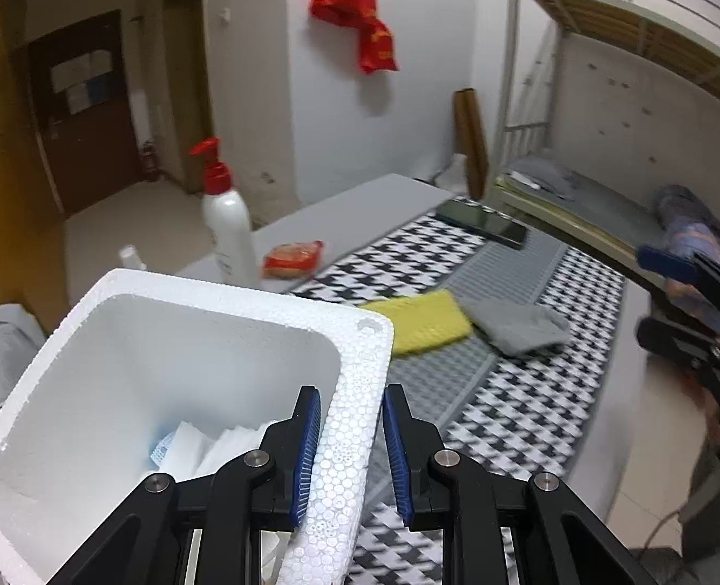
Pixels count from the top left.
What is the depth value of the foam box @ (175, 366)? Answer in cm.
Answer:
16.6cm
Work out how far pixel (588, 74) is from the camera's viewpoint. Answer in cm.
Answer:
140.3cm
Can you measure pixel (273, 415) to pixel (614, 255)? Answer in cm.
Answer:
152.3cm
